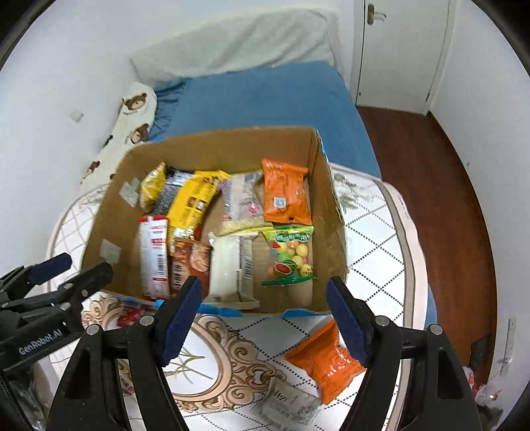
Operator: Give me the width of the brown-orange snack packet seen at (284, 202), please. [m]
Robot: 0.059m
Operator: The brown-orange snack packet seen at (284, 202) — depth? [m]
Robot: It's roughly 0.290m from the lens.
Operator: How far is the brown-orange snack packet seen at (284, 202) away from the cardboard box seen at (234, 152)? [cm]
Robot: That's roughly 11.5cm.
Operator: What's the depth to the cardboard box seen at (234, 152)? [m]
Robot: Roughly 0.312m from the viewpoint.
